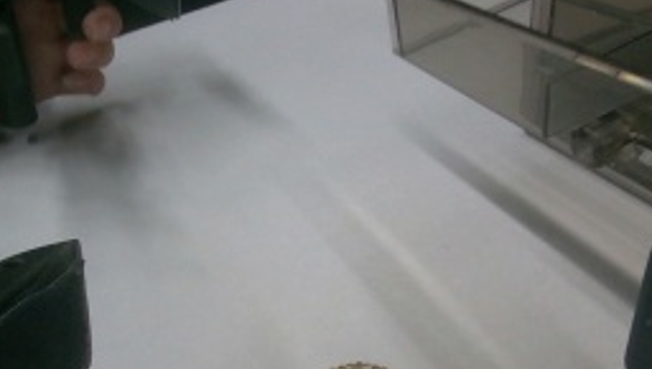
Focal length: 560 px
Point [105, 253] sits 25.5 cm from the camera.
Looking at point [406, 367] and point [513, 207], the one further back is point [513, 207].
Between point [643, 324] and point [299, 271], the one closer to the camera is point [643, 324].
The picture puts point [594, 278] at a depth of 20.2 cm.
